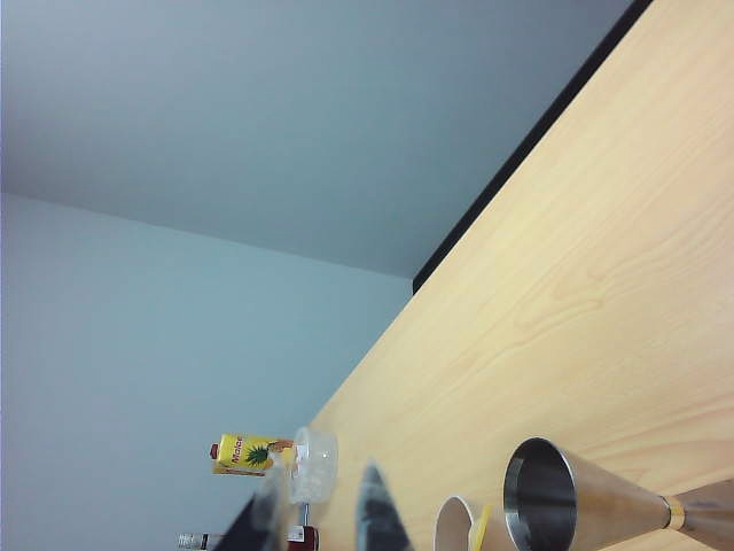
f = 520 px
Looking through the camera, the surface at (296, 339) is about 261 centimetres away.
The photo places the surface at (290, 335) at a depth of 261 centimetres.
Seen from the camera, the surface at (350, 369) lies at a depth of 263 centimetres.
The depth gap between the surface at (713, 374) and the farther surface at (660, 74) is 10 centimetres.
The z-distance from the camera to the surface at (387, 325) is 286 centimetres.
Along the camera's viewing axis, the surface at (315, 243) is 278 centimetres out.
